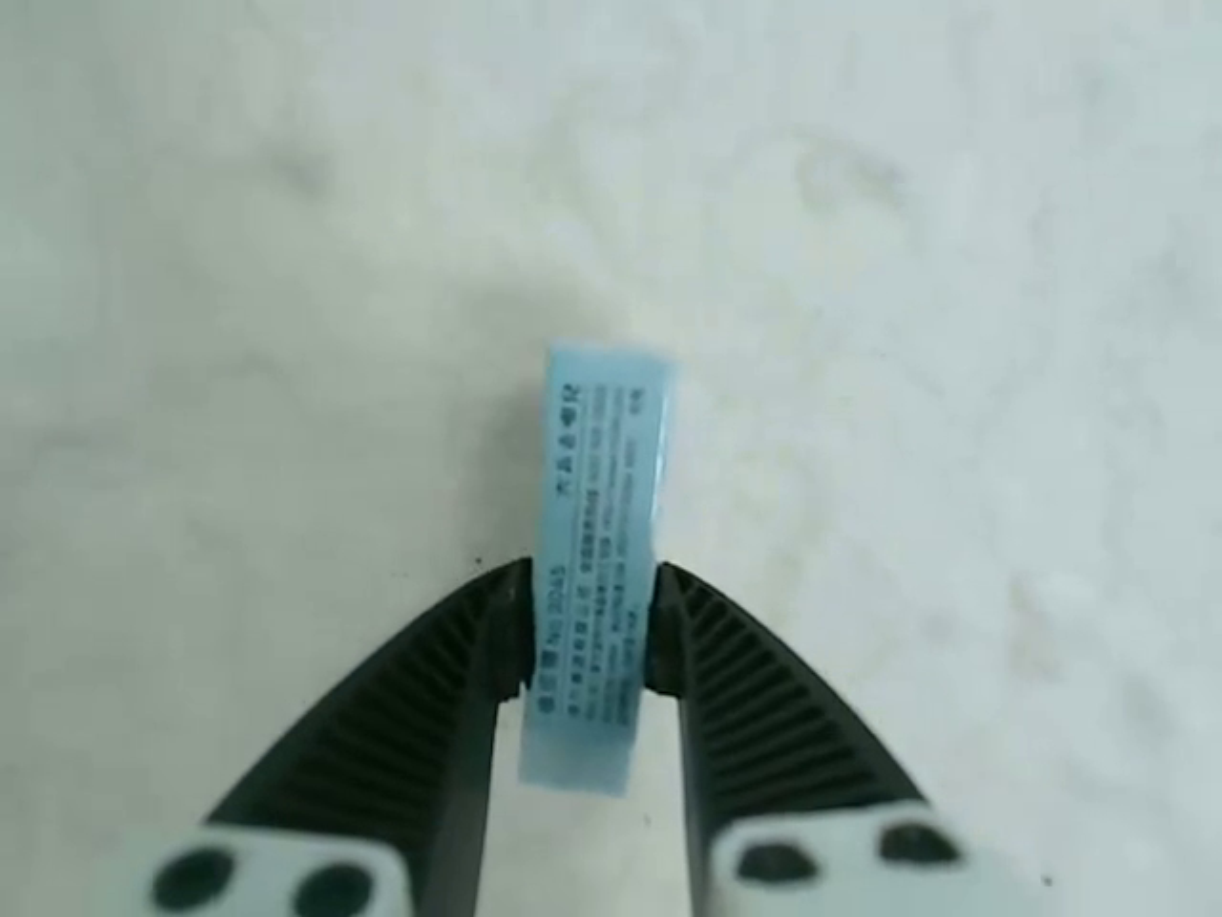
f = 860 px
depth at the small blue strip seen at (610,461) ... 12 cm
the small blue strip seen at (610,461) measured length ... 7 cm
